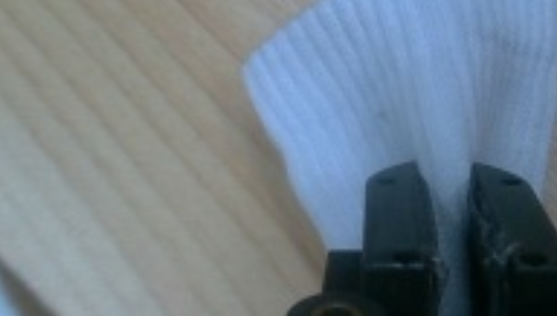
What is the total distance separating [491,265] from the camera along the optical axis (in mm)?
77

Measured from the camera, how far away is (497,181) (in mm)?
92

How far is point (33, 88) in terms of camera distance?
5.86 inches

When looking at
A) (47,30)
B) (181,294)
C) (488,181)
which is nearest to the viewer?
(488,181)

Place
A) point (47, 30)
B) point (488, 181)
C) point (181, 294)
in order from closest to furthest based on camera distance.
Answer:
point (488, 181)
point (181, 294)
point (47, 30)

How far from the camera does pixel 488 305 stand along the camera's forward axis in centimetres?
7.7

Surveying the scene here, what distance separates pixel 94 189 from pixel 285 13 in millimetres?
57

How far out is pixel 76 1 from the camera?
0.507 ft

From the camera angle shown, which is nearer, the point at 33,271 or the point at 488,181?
the point at 488,181

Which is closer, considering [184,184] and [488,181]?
[488,181]

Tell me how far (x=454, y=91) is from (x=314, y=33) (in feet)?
0.088

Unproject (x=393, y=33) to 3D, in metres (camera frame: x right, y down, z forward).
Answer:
(0.020, -0.021, 0.108)

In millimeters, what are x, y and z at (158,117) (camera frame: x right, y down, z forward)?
(-25, -9, 143)

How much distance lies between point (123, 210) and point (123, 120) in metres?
0.020

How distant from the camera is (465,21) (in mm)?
109

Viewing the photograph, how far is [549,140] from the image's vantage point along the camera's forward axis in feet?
0.415

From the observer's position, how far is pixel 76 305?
0.133 meters

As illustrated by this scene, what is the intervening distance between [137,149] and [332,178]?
0.050m

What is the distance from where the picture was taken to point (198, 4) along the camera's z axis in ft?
0.494

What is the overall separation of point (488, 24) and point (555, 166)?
36mm

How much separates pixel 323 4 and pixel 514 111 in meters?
0.040

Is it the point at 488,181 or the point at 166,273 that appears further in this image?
the point at 166,273

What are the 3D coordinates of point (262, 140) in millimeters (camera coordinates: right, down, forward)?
(-3, -4, 139)
